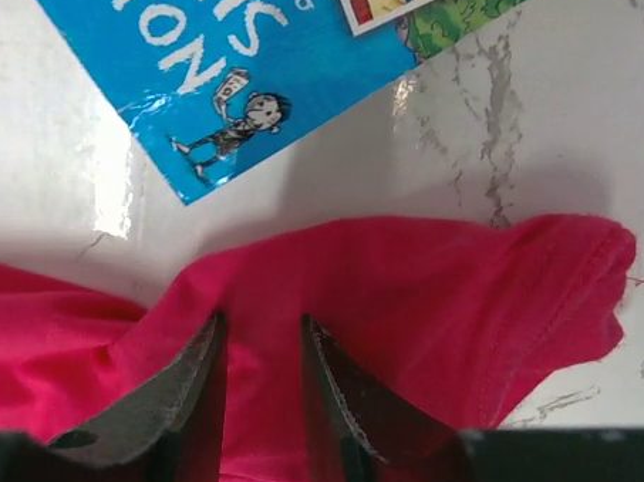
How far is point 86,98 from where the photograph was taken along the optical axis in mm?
130

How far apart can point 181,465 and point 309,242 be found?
76mm

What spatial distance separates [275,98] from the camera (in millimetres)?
96

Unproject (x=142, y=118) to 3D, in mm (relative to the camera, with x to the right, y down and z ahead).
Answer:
(-32, -22, 98)

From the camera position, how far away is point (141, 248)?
15.0 centimetres

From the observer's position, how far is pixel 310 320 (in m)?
0.141

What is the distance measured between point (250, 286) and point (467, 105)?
6.8 centimetres

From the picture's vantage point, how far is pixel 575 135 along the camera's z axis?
135 millimetres

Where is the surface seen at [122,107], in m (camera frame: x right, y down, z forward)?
(-0.036, -0.024, 0.098)

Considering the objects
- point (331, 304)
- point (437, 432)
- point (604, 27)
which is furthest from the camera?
point (331, 304)

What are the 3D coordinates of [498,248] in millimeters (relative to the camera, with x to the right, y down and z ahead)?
(43, 2, 140)

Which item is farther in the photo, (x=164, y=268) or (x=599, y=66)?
(x=164, y=268)

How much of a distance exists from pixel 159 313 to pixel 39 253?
0.041 m

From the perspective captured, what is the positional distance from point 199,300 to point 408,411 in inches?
2.90

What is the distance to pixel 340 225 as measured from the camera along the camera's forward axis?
0.461ft

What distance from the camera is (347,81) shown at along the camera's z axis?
0.309ft

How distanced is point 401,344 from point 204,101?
81mm

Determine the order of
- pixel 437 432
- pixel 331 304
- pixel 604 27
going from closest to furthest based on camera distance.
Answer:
1. pixel 437 432
2. pixel 604 27
3. pixel 331 304

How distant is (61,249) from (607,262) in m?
0.142

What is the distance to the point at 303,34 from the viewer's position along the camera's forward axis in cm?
9.3

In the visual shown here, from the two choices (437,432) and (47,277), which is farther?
(47,277)

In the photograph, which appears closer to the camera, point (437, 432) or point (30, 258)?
point (437, 432)

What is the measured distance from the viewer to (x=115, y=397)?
15.2 centimetres
